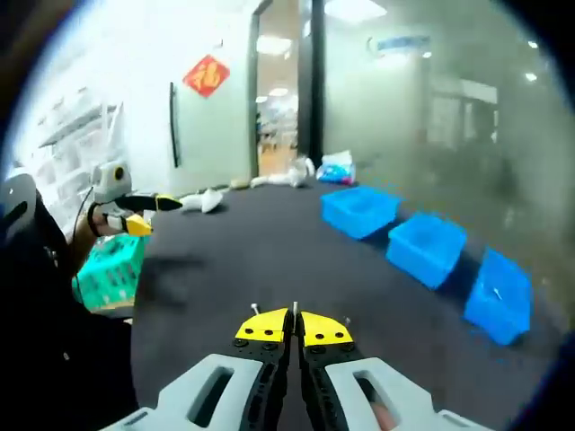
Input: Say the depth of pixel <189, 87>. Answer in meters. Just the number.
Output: 1.116
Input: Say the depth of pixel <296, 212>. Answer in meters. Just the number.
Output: 0.460
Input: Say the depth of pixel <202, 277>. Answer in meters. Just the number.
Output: 0.262
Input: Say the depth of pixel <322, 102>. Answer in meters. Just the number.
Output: 0.739
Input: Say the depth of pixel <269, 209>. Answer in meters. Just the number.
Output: 0.476
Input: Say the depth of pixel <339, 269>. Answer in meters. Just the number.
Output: 0.284
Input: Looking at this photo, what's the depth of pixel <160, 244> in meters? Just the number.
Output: 0.330
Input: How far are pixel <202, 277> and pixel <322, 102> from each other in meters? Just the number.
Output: 0.830
